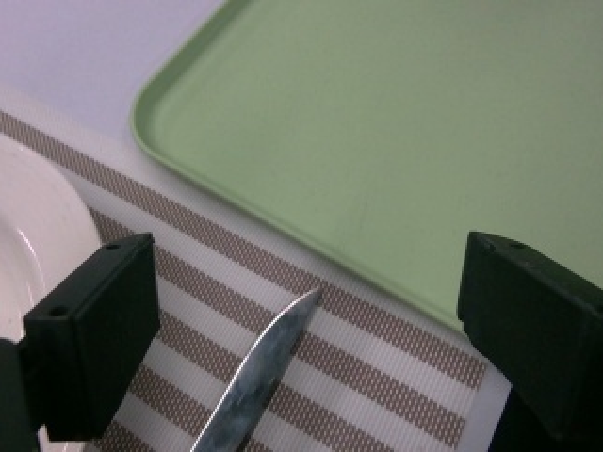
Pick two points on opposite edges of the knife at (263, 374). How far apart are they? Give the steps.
Real span ≈ 1.7 cm
Edges: (242, 362), (278, 383)
Span in pixels = √((278 − 242)² + (383 − 362)²) = 42 px
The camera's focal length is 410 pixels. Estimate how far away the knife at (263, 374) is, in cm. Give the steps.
Depth = focal length × real span / span in pixels = 410 × 1.7 / 42 = 16.6 cm
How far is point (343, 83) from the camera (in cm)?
22.7
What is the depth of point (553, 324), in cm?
6.5
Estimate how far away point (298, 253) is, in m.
0.19
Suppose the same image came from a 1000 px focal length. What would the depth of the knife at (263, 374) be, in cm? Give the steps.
Depth = focal length × real span / span in pixels = 1000 × 1.7 / 42 = 40.5 cm
